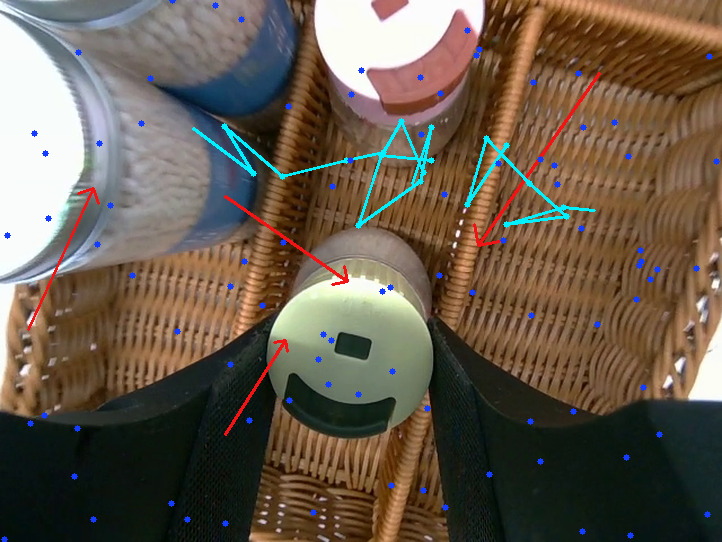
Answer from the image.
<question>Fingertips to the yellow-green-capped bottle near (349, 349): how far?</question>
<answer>approximately 29 mm</answer>
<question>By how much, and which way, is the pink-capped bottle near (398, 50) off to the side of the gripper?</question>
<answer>right by 13 mm</answer>
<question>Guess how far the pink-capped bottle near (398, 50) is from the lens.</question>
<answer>approximately 120 mm</answer>
